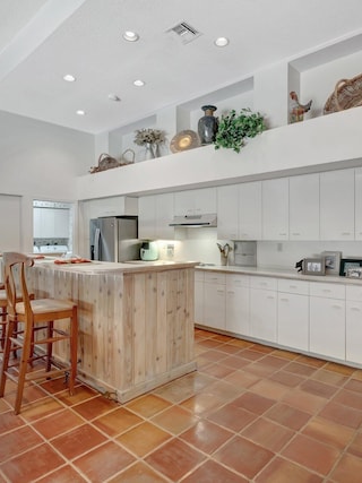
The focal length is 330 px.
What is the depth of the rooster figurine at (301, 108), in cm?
364.5
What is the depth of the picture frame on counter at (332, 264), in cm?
377.5
